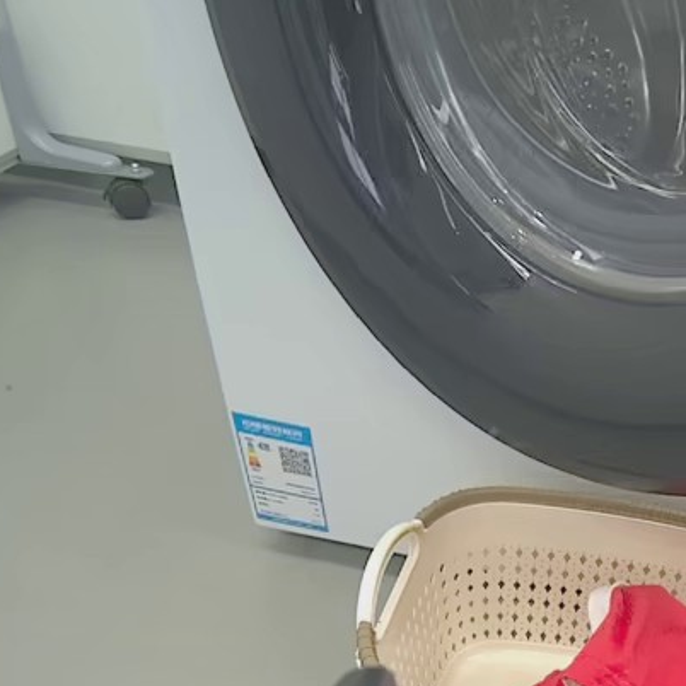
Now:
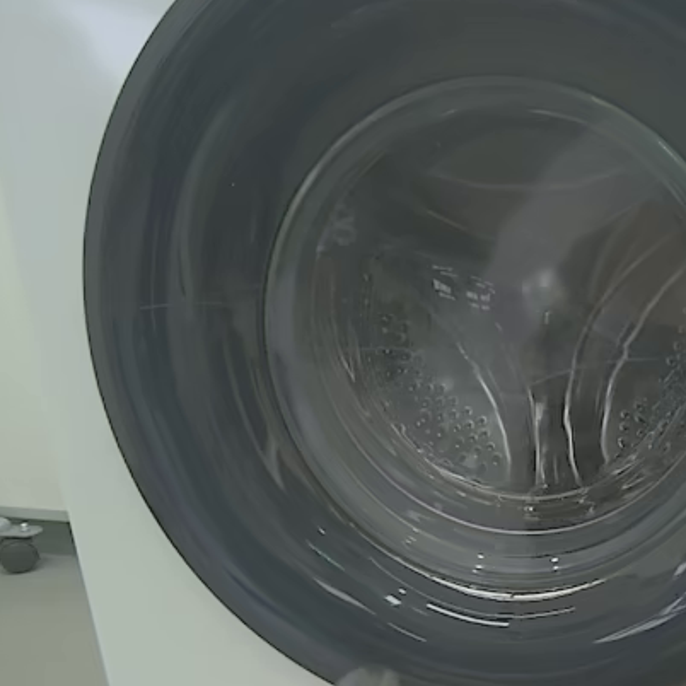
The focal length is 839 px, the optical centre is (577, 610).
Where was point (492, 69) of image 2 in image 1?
out of view
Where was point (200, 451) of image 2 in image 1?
[299, 48]
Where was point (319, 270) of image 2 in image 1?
out of view
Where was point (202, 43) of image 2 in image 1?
out of view
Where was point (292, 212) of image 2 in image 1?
out of view
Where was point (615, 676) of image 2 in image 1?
out of view
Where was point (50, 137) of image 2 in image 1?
out of view
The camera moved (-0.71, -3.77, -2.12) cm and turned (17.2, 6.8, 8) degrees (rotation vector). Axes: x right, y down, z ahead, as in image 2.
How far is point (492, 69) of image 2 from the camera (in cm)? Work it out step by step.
In image 1: out of view, so can't triangulate
Depth by eye ≈ 42.8 cm
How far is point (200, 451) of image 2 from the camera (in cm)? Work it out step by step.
In image 1: (299, 48)
Lens distortion: too large to triangulate
Depth by eye ≈ 50.4 cm
